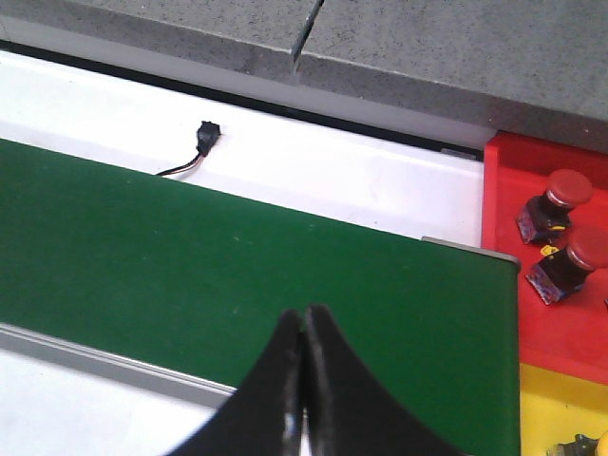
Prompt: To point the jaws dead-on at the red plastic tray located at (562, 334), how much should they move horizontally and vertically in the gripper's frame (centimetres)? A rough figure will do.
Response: You'd move 22 centimetres to the right and 16 centimetres down.

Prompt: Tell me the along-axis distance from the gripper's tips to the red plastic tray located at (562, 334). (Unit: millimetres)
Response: 232 millimetres.

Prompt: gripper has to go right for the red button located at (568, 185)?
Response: yes

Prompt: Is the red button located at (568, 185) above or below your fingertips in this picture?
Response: The red button located at (568, 185) appears above the fingertips in the picture.

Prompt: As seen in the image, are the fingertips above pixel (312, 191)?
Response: No.

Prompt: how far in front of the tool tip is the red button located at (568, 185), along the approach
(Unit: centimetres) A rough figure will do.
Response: The red button located at (568, 185): 28 centimetres.

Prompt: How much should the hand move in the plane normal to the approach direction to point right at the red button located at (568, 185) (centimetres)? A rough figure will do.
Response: In the end effector's frame, pointing the fingers straight at the red button located at (568, 185) calls for a shift of 22 centimetres to the right and 4 centimetres down.

